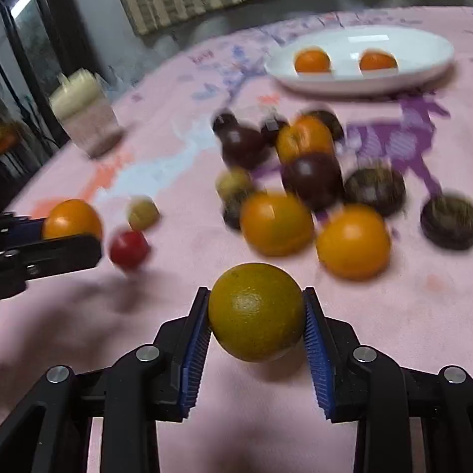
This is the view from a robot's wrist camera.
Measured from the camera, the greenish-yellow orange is 95 mm away.
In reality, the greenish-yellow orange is 33 mm wide.
